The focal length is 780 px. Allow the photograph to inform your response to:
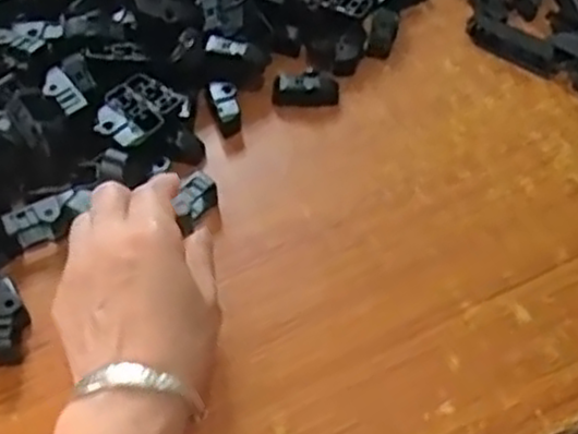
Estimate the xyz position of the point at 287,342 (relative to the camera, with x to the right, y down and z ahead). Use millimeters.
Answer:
(-1, 74, 454)

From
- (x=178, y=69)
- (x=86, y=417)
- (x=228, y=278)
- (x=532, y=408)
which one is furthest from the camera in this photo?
(x=178, y=69)

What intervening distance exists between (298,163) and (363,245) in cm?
7.9

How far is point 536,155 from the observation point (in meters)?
0.534

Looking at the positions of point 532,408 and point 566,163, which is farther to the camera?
point 566,163

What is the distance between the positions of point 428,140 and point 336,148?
63 mm

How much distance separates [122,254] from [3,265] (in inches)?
5.84

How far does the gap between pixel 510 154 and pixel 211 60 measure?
21.5 cm

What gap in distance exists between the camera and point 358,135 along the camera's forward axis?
548mm

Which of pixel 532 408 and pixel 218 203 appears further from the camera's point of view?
pixel 218 203

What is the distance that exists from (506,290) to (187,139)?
22.8cm

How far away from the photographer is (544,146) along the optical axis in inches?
21.18

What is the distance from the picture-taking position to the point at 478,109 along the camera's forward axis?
560mm

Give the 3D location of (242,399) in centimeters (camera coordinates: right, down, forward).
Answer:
(-2.6, 10.2, 43.0)

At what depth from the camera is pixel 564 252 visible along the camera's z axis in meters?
0.490

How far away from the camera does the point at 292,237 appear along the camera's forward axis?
502 mm

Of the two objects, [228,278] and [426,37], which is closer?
[228,278]

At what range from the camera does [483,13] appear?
1.943 ft

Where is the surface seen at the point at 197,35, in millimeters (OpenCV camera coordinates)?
(-64, -128, 552)

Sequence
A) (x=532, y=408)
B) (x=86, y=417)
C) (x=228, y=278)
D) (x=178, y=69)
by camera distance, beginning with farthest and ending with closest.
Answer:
(x=178, y=69) > (x=228, y=278) > (x=532, y=408) > (x=86, y=417)

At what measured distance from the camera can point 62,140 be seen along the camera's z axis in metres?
0.496

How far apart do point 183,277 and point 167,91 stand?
0.622 ft

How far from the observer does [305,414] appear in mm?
428
